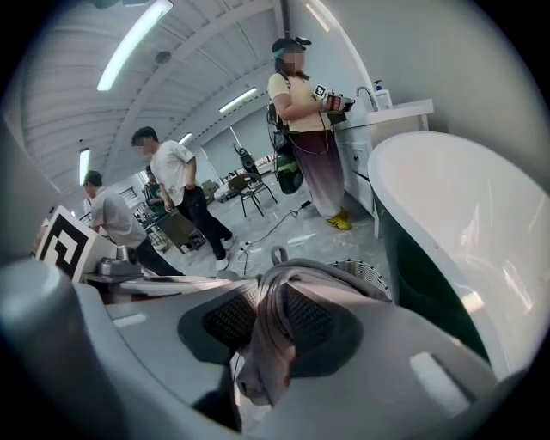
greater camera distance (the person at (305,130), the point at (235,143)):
the point at (235,143)
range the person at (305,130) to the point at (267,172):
4.85 meters
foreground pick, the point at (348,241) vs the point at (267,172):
the point at (348,241)
